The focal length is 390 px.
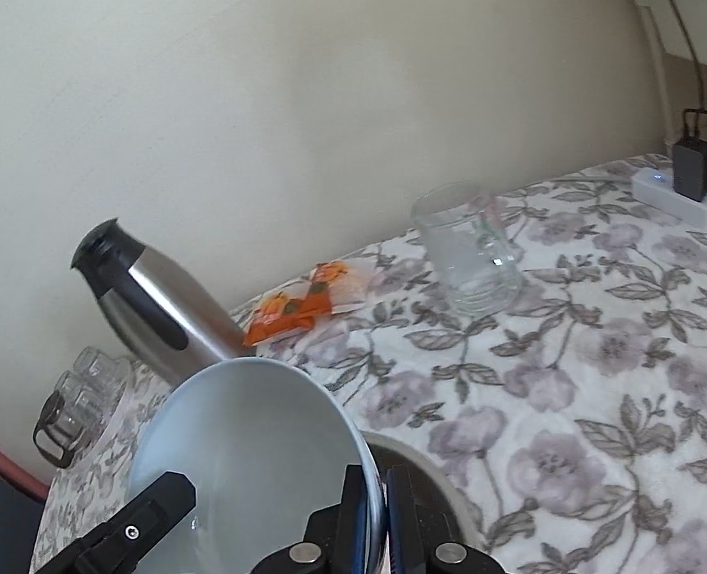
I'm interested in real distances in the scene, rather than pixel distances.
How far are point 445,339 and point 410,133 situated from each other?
0.31 m

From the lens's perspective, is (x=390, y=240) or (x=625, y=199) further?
(x=390, y=240)

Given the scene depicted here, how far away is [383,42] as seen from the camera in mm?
450

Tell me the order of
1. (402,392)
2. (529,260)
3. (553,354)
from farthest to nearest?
(529,260)
(402,392)
(553,354)

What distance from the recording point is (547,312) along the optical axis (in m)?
0.34

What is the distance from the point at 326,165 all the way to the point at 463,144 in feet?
0.65

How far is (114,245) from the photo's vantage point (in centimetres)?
39.0

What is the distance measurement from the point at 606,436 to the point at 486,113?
1.476 feet

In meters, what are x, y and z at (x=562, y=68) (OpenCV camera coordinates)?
(0.286, -0.337, 0.448)

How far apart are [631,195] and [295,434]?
1.635 ft

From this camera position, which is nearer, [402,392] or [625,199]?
[402,392]

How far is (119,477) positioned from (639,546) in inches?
25.59

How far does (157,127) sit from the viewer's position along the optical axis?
0.50 metres

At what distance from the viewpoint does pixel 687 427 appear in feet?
0.64

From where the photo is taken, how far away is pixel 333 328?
46.8 centimetres

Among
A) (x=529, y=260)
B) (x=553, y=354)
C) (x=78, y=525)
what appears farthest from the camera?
(x=78, y=525)

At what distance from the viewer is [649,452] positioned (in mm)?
201

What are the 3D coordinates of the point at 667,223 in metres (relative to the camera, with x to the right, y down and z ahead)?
(0.357, -0.098, 0.347)

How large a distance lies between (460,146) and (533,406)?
0.39 m

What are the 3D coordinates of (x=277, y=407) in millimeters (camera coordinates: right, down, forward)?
(-29, 45, 141)

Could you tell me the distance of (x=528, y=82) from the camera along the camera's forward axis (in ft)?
1.54

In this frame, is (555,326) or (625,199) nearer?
(555,326)

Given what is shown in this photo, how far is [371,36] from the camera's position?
445mm
